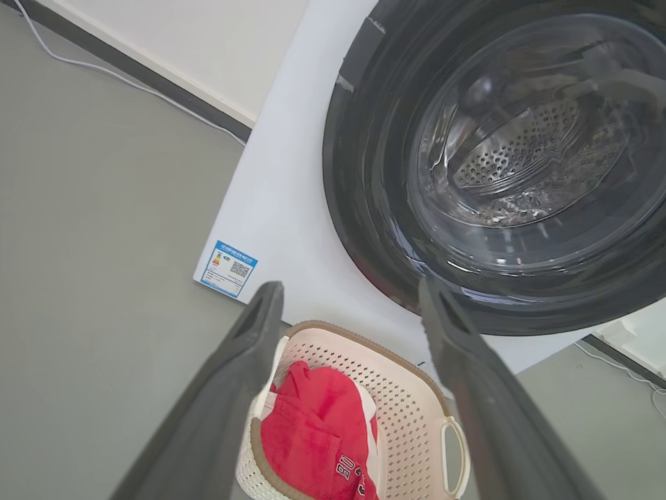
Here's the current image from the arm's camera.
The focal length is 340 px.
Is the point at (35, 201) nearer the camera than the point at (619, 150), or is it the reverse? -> point at (619, 150)
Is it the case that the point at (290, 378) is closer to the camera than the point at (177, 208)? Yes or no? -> yes
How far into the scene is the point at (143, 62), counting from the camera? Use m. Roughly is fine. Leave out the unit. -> 1.01
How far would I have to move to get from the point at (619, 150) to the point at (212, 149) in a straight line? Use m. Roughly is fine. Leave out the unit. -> 0.89
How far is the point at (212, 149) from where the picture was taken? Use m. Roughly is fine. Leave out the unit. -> 0.93
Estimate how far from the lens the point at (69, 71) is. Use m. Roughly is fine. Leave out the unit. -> 0.87
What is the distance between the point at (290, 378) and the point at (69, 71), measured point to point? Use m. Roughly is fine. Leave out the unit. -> 0.96
